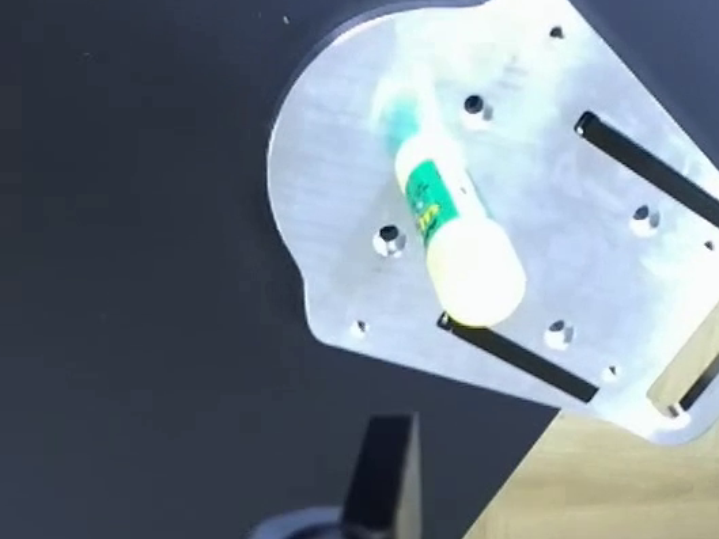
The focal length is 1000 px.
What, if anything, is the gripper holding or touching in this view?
Nothing that can be seen
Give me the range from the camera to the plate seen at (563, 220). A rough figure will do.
It's roughly 0.46 m from the lens.
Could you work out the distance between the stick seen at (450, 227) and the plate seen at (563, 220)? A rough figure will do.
The distance is about 0.12 m.
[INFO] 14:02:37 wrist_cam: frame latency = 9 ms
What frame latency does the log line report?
9 ms
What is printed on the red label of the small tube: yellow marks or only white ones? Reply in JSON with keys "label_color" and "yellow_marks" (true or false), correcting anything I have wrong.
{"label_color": "green", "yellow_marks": true}
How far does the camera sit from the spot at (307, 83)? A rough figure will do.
Close to 0.43 m.
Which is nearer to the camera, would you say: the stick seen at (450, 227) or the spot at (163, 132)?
Should be the stick seen at (450, 227).
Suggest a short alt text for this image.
Glue stick on a slotted metal plate
